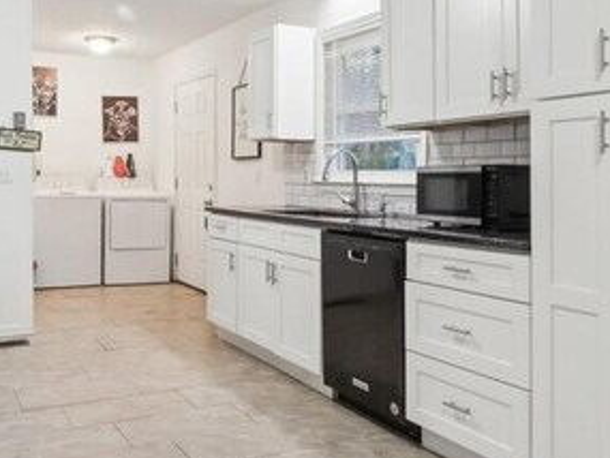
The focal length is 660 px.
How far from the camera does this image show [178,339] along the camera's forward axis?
4.54 metres

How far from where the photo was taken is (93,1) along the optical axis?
474 cm

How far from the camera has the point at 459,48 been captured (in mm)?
3035

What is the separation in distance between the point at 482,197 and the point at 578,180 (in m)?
0.72

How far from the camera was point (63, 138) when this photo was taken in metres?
6.83

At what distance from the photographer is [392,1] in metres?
3.37

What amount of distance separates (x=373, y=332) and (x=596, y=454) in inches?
41.6

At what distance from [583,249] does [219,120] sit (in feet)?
13.7

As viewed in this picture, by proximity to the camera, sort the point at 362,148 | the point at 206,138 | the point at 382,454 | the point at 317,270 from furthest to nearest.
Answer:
the point at 206,138 → the point at 362,148 → the point at 317,270 → the point at 382,454

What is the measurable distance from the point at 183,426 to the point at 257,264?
1.23 meters

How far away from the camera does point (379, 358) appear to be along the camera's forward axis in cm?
303

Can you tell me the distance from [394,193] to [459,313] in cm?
143

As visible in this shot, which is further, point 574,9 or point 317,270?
point 317,270

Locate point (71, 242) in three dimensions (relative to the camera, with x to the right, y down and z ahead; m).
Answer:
(-2.37, 0.14, 6.41)

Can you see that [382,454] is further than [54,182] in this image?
No

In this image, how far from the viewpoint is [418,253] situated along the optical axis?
2786 mm

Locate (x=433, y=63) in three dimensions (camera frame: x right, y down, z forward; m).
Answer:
(0.58, -0.78, 3.18)

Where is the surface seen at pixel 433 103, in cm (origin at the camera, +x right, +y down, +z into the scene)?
(58, -59, 319)

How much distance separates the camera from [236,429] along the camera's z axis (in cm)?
300

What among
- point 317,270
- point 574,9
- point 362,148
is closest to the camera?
point 574,9

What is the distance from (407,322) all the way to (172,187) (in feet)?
15.1

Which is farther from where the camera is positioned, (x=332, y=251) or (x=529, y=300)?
(x=332, y=251)

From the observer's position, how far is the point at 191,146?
6480 millimetres
